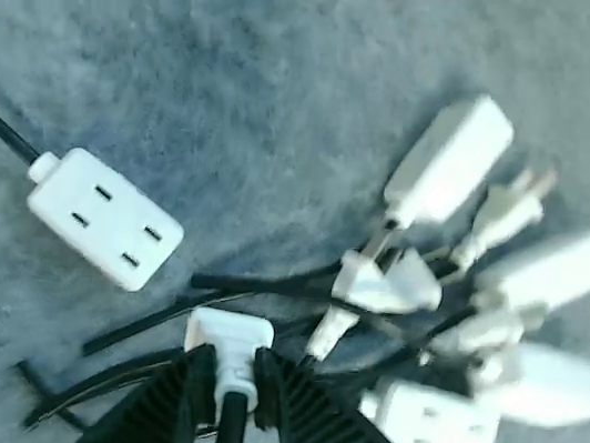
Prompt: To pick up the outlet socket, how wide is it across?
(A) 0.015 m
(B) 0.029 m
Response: B

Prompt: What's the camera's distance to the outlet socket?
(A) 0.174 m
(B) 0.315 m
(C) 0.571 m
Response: A

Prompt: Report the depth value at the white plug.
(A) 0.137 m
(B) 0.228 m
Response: A

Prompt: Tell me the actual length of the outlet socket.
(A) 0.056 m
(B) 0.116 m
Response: A

